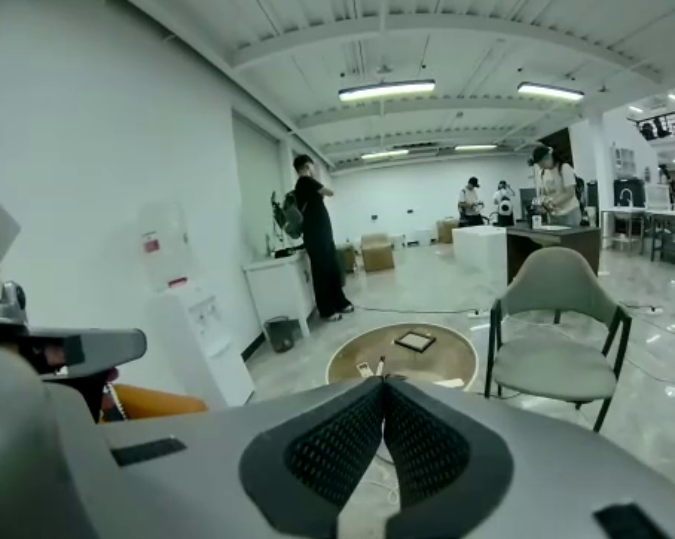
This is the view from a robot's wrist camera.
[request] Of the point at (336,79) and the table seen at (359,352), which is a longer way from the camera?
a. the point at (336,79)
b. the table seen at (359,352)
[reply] a
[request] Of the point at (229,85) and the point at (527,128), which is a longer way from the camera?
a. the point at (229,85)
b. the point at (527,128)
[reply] b
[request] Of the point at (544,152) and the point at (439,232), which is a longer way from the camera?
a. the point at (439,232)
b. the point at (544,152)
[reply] a
